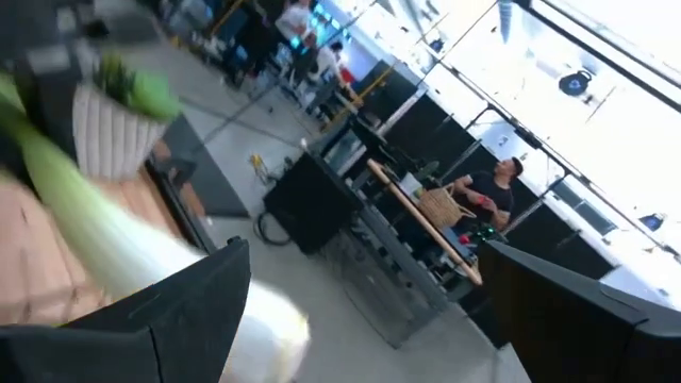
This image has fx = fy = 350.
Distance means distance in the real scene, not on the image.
Between point x=441, y=89 and point x=471, y=252, what's the distance? Use a full sentence.
=> Measured point to point, point x=441, y=89 and point x=471, y=252 are 2.11 meters apart.
In this picture, how far from the camera is point x=585, y=132? Tell me briefly.
=> The distance from the camera to point x=585, y=132 is 3.58 meters.
How far from point x=319, y=47 is point x=552, y=103? Tell me briefly.
=> Point x=552, y=103 and point x=319, y=47 sit about 2.75 meters from each other.
How far back from the lens is point x=471, y=252? Tell me briefly.
=> Point x=471, y=252 sits 2.70 meters from the camera.
I want to know how far point x=513, y=81 is from the camera. Tell me briefly.
=> The distance between the lens and point x=513, y=81 is 3.78 meters.
Estimate how far from the lens point x=441, y=89 is. Tell me briefly.
=> The distance between the lens and point x=441, y=89 is 3.98 meters.
What's the depth of point x=151, y=113 in this frame? Tell me briefly.
=> Point x=151, y=113 appears at a camera distance of 0.50 meters.
